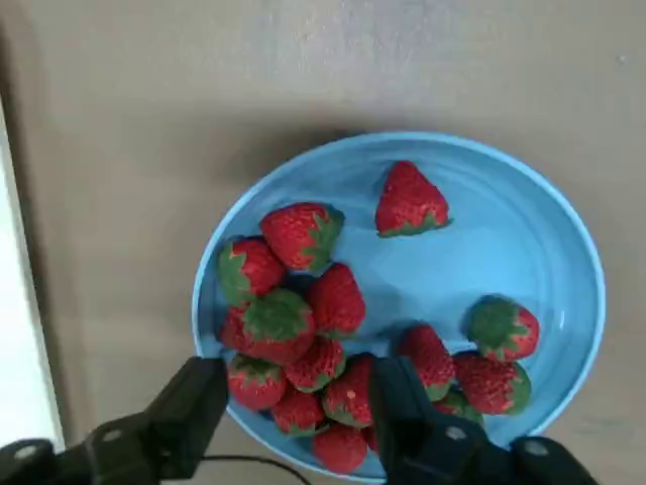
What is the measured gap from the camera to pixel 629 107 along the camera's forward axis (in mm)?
173

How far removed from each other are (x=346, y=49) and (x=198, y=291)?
129 mm

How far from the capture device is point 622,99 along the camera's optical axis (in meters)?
0.172

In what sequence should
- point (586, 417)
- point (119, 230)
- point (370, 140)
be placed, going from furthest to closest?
1. point (586, 417)
2. point (119, 230)
3. point (370, 140)

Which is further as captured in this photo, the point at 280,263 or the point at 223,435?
the point at 223,435

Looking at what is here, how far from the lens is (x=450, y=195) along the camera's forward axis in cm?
18.5

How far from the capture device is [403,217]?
0.530 feet

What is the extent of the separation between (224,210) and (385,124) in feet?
0.293

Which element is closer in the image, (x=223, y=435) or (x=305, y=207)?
(x=305, y=207)

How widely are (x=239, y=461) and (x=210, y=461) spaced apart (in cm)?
2.0

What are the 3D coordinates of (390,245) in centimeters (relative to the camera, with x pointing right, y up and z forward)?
(3.2, 0.1, 19.7)

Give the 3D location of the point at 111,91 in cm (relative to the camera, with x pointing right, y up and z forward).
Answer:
(-9.9, 7.2, 17.9)

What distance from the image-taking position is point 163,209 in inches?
7.83

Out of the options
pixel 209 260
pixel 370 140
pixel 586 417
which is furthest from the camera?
pixel 586 417

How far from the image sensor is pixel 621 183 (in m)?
0.185

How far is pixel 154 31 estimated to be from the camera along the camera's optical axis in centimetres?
16.9

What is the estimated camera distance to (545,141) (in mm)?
180

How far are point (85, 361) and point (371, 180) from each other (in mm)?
204

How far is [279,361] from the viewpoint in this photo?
168mm

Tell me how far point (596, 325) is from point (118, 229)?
24.2 centimetres

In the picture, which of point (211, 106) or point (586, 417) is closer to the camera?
point (211, 106)

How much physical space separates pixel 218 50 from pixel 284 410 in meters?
0.180

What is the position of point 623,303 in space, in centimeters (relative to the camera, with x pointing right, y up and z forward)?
(16.0, -3.1, 20.8)
